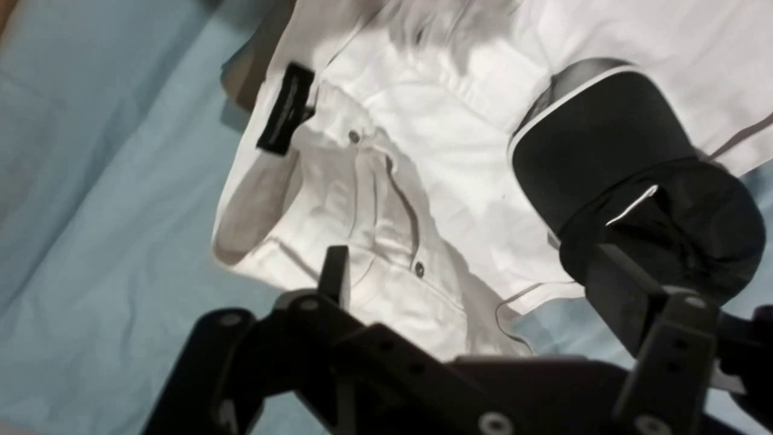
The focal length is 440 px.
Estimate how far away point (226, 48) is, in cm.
32.0
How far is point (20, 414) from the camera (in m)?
0.69
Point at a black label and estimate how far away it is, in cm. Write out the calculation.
Pixel: (291, 112)
Endpoints: (275, 153), (308, 70)
Apparent span = √((308 − 275)² + (153 − 70)²) = 89 px
Physical span ≈ 5.4 cm
Depth = focal length × physical span ÷ apparent span = 440 × 5.4 ÷ 89 = 26.7 cm
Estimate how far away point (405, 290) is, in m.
0.26
